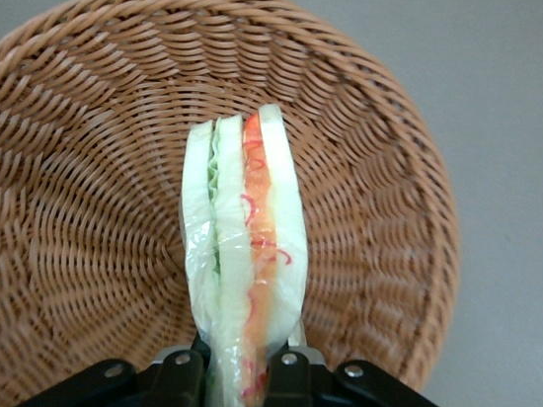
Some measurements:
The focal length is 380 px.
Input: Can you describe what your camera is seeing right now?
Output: A sandwich in clear wrapping is in front of a round brown wicker basket on a plain grey surface, with black gripper parts at the bottom edge.
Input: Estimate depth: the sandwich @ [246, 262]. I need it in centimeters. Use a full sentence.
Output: The picture puts the sandwich @ [246, 262] at a depth of 14.3 centimetres.
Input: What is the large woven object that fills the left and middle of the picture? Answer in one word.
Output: Basket
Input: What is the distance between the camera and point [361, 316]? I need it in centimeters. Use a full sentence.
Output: The depth of point [361, 316] is 24.7 centimetres.
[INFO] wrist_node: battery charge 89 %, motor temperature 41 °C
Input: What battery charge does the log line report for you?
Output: The log line reports a battery charge of 89 %.
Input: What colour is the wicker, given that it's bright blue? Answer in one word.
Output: Brown
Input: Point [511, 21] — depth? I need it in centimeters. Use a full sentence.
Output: Measured from the camera, point [511, 21] is 25.6 centimetres away.
